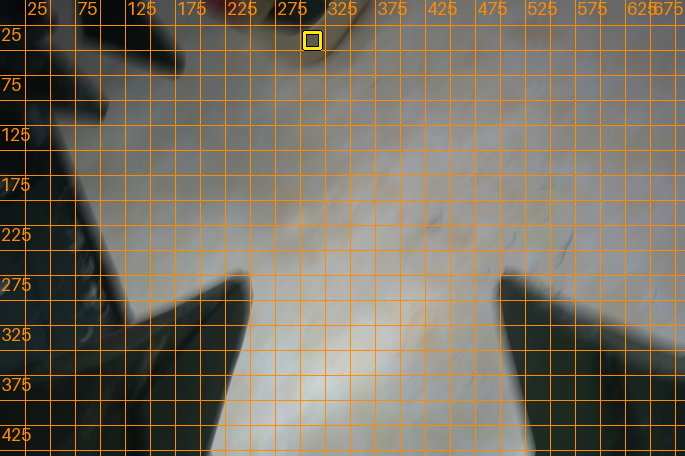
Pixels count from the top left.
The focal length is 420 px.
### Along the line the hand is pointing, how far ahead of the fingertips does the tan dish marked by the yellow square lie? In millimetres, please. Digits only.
308

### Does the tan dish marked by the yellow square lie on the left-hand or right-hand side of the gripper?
left

